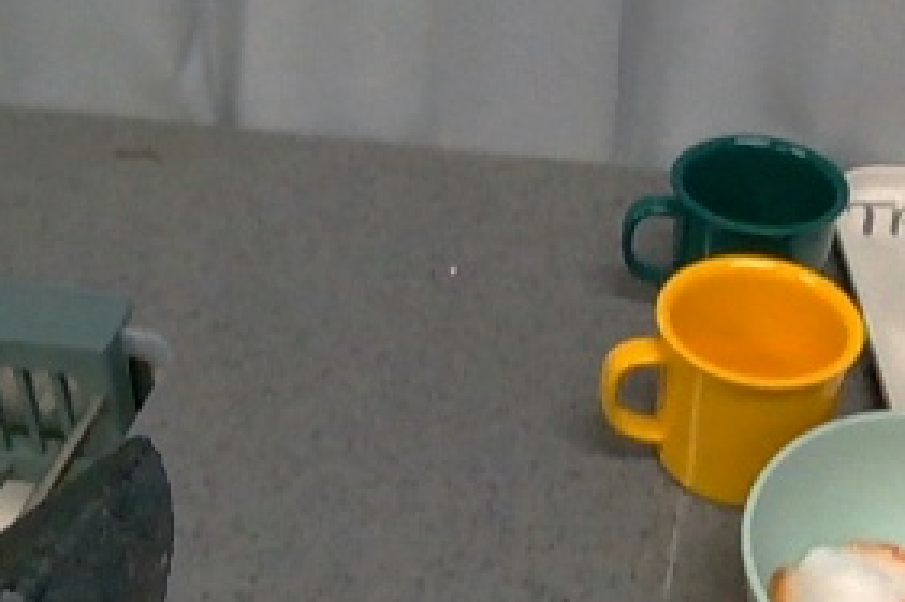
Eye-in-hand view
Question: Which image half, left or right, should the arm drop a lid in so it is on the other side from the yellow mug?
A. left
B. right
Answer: A

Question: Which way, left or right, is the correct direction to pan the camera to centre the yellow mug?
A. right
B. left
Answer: A

